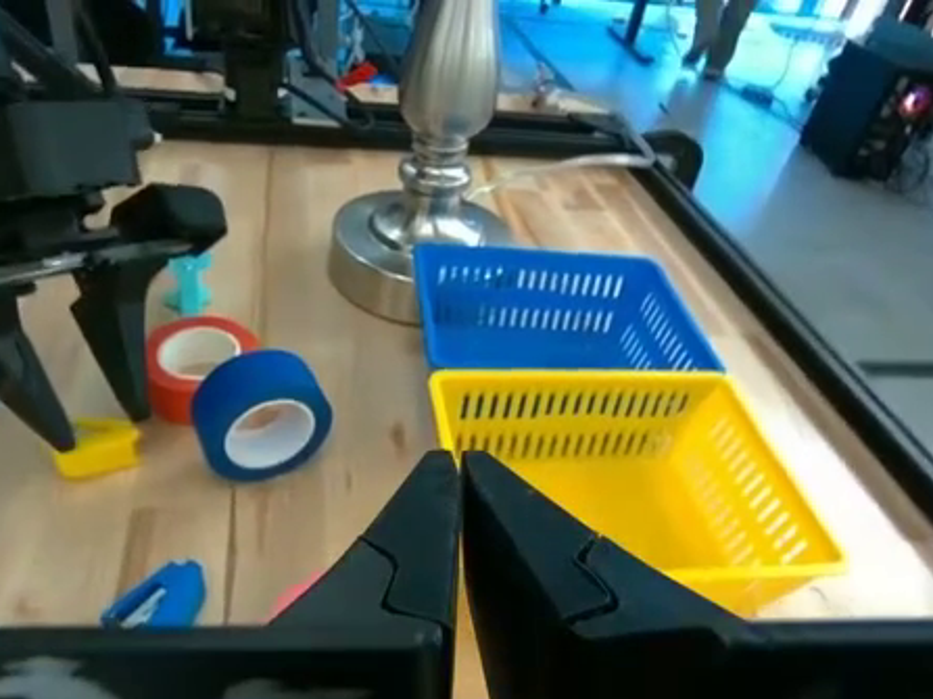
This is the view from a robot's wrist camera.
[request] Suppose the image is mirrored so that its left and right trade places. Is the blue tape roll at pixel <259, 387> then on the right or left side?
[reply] right
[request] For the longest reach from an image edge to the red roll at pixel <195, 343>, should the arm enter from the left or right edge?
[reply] right
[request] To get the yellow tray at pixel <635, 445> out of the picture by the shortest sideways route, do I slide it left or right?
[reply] right
